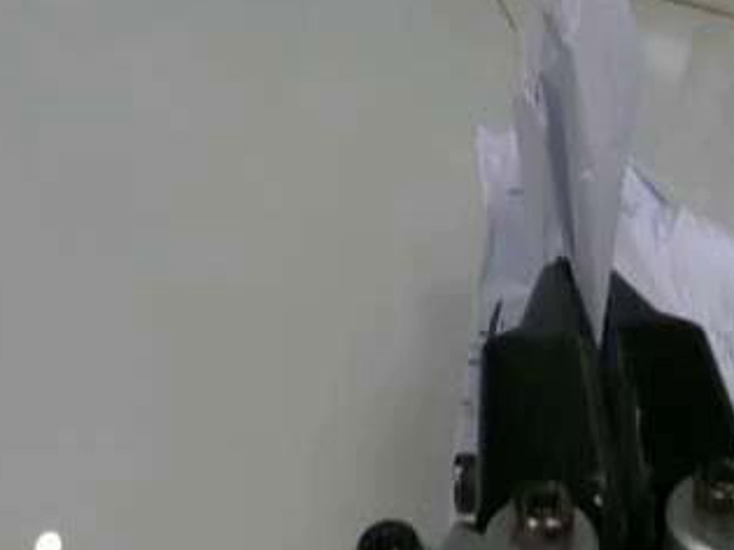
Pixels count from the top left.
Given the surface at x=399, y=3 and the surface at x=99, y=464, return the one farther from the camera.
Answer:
Of the two, the surface at x=399, y=3 and the surface at x=99, y=464, the farther is the surface at x=399, y=3.
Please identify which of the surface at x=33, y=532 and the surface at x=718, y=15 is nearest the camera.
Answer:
Looking at the surface at x=33, y=532 and the surface at x=718, y=15, what sits nearer the lens is the surface at x=33, y=532.
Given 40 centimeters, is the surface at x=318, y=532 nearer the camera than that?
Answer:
Yes
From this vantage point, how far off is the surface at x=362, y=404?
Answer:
The z-distance from the camera to the surface at x=362, y=404 is 17.5 centimeters.
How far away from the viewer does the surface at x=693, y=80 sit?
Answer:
In this image, the depth of the surface at x=693, y=80 is roughly 25.5 centimeters.
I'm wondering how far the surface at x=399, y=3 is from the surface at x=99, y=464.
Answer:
The surface at x=99, y=464 and the surface at x=399, y=3 are 17.8 centimeters apart.
